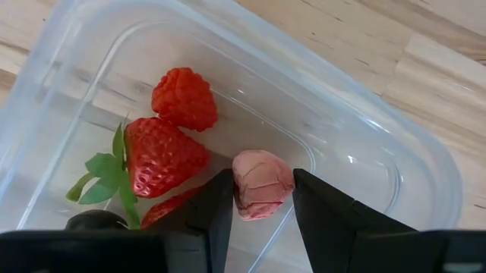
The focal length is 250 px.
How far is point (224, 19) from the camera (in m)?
0.111
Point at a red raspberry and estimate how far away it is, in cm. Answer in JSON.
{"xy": [184, 99], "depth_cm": 9.9}
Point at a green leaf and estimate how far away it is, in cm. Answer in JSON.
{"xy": [108, 170], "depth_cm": 11.7}
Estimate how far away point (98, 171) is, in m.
0.117
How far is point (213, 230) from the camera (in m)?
0.062
